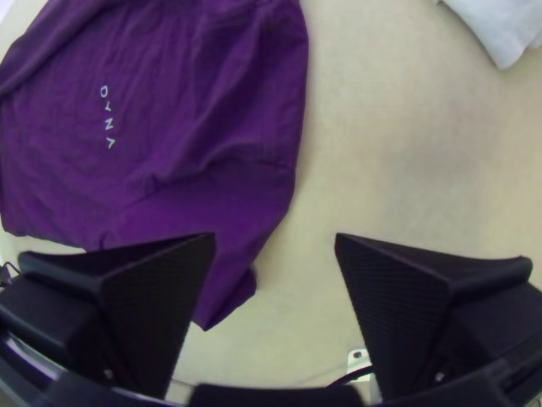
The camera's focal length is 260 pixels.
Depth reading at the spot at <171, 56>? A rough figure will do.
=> Roughly 167 millimetres
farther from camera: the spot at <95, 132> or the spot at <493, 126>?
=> The spot at <95, 132>
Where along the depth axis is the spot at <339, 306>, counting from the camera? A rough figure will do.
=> Roughly 194 millimetres
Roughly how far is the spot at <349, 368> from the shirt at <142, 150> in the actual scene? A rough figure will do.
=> Roughly 280 millimetres
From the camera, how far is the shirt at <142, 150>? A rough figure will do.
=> Roughly 196 millimetres
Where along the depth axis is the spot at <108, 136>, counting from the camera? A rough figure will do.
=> Roughly 202 millimetres
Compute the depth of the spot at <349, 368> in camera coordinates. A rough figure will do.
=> Roughly 212 millimetres
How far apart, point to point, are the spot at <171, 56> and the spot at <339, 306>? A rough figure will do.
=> Roughly 240 millimetres
